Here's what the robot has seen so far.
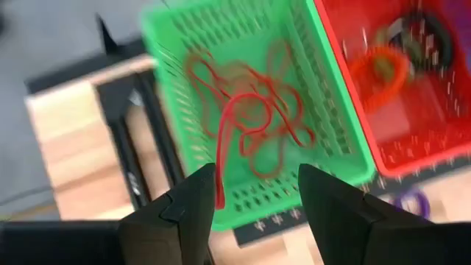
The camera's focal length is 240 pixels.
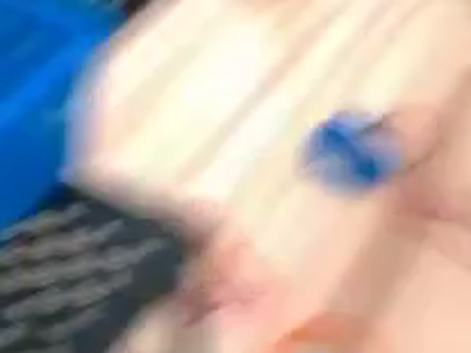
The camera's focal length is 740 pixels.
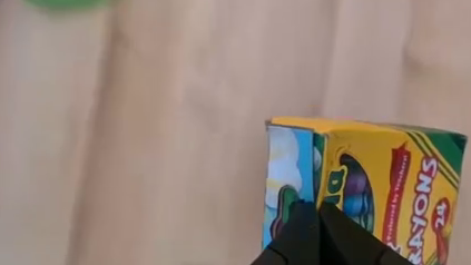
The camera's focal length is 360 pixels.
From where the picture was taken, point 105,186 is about 9.0 in away.
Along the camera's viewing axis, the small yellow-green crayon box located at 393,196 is 4.7 in out.
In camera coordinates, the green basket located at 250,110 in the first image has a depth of 8.2 in.
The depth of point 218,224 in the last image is 8.7 in.
